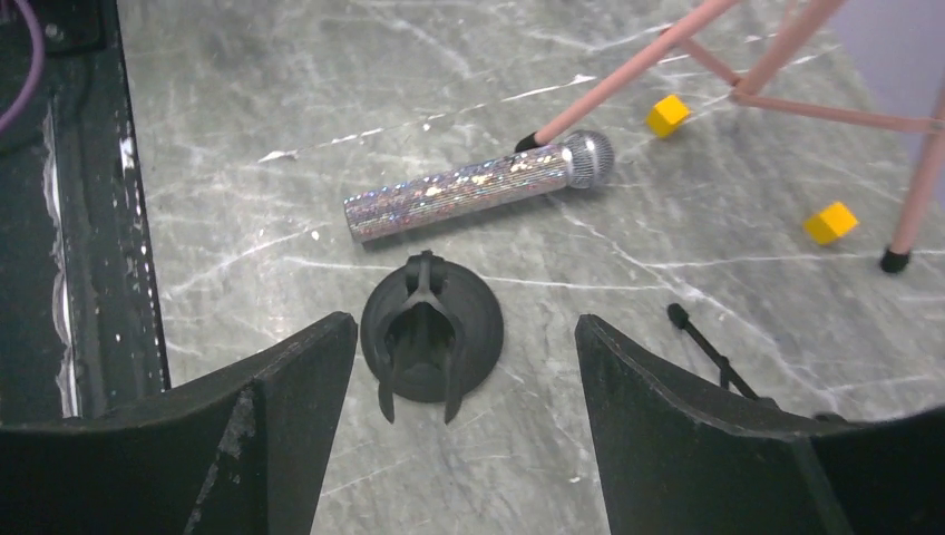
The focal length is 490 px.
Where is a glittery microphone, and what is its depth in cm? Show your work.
Position in the image: (456, 193)
Opposite edges: (348, 227), (613, 151)
Span in pixels = √((613 - 348)² + (227 - 151)²) = 276 px
Actual span ≈ 22.6 cm
Depth = focal length × actual span / span in pixels = 490 × 22.6 / 276 = 40.1 cm
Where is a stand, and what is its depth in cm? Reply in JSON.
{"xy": [483, 318], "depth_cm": 39.2}
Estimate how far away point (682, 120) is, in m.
0.45
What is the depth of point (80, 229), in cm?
40.4
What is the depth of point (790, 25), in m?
0.36
